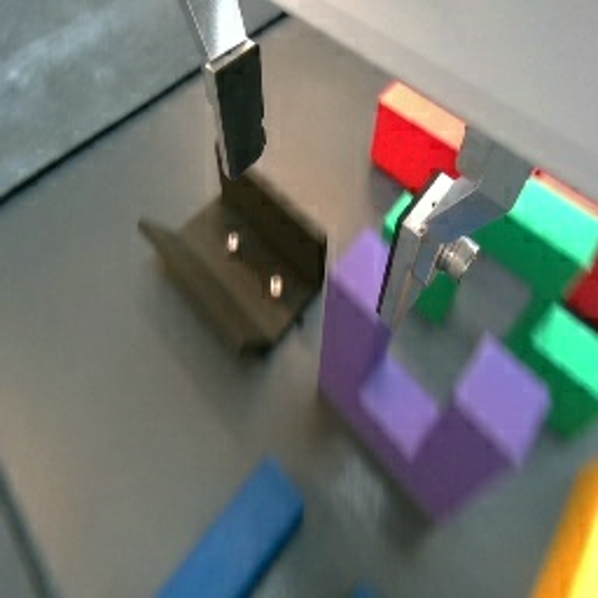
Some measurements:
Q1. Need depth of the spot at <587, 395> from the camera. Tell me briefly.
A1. Close to 213 millimeters.

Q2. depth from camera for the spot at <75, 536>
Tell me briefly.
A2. Around 219 millimeters.

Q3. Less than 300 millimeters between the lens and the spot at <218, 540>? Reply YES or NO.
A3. YES

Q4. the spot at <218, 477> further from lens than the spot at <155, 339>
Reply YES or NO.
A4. NO

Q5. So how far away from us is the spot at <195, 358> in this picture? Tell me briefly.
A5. I'd estimate 270 millimeters.

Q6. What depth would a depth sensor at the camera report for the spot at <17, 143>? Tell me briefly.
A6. It's roughly 345 millimeters from the lens.

